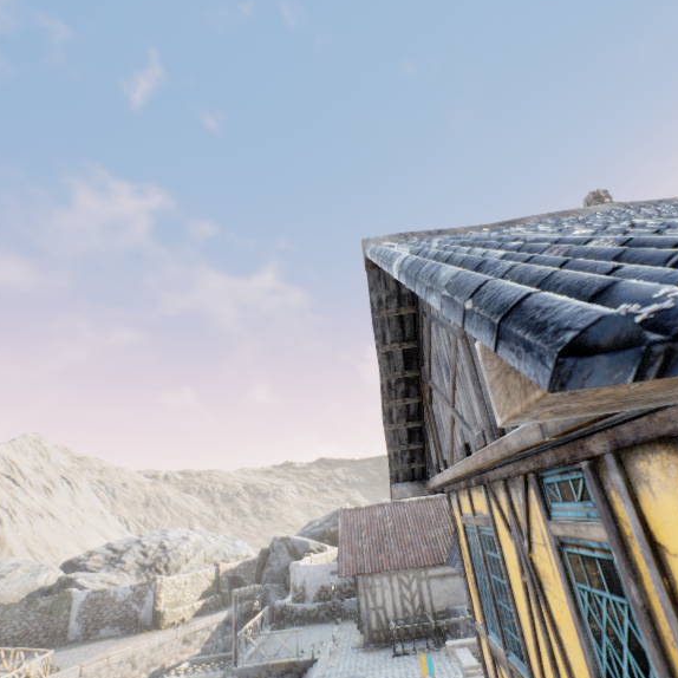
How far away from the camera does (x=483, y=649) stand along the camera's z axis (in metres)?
5.17

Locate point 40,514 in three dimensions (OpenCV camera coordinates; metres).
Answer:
(-47.86, 28.31, 62.04)

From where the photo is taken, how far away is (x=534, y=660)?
131 inches

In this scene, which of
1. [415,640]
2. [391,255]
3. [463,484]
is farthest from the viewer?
[415,640]

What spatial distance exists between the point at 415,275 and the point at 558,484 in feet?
6.15

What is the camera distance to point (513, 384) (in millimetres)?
860

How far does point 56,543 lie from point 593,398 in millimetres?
76318

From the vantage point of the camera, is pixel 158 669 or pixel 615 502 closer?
pixel 615 502

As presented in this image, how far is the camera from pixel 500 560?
12.6ft

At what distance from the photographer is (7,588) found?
29581 mm

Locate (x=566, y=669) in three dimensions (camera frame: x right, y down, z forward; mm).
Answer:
(1670, 2416, 2664)

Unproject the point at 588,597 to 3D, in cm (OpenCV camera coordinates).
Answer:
(158, 162, 229)

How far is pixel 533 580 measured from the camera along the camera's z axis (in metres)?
3.11

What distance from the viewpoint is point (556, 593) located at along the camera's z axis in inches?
107

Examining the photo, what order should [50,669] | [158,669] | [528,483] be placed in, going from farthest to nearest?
[158,669] > [50,669] > [528,483]

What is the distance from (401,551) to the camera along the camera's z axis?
1924 cm

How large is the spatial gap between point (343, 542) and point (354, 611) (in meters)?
6.02

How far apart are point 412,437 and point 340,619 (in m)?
22.1

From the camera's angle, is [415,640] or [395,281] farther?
[415,640]

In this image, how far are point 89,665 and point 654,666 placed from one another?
29.0m

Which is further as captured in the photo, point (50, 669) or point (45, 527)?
point (45, 527)

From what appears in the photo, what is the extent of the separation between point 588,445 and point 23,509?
79914 millimetres

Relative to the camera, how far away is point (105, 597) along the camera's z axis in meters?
27.7
